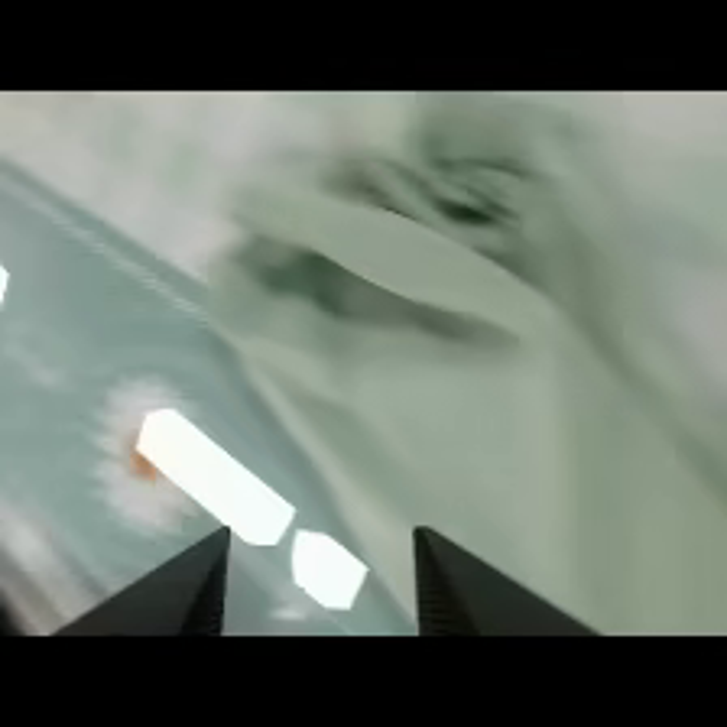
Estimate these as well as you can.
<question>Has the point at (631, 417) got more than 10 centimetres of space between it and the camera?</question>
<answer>yes</answer>
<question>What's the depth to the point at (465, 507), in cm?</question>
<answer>37.9 centimetres</answer>
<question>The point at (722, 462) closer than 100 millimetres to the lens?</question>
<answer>no</answer>
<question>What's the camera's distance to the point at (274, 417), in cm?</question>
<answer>45.8 centimetres</answer>
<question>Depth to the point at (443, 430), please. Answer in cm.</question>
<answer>37.9 centimetres</answer>
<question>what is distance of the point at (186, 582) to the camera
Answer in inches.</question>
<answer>6.1 inches</answer>
